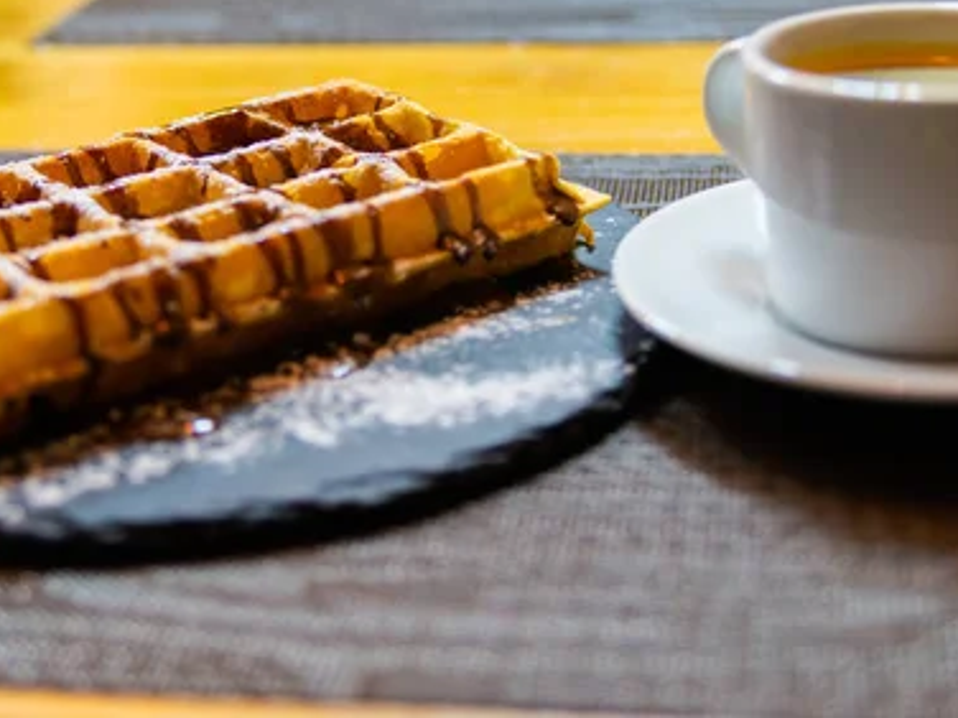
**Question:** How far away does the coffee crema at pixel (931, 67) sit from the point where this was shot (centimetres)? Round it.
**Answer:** I'd estimate 66 centimetres.

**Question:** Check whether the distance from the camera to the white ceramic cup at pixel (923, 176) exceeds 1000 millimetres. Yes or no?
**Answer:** no

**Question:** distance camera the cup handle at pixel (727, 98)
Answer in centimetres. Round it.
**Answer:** Maybe 66 centimetres.

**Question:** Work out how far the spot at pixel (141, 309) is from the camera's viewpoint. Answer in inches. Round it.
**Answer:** That's 25 inches.

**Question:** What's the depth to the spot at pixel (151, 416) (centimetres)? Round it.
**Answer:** About 63 centimetres.

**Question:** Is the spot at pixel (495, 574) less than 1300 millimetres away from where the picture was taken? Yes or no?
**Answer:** yes

